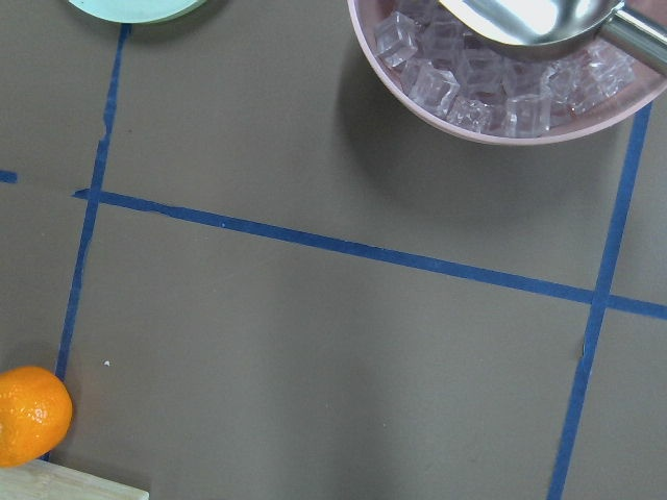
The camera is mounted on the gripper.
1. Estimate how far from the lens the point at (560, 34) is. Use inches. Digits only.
10.1
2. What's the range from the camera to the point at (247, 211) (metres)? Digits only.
0.382
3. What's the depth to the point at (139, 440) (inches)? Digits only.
15.6
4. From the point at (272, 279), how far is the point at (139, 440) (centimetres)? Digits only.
17.5
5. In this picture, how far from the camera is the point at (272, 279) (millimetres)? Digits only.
381
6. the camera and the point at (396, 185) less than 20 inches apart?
yes
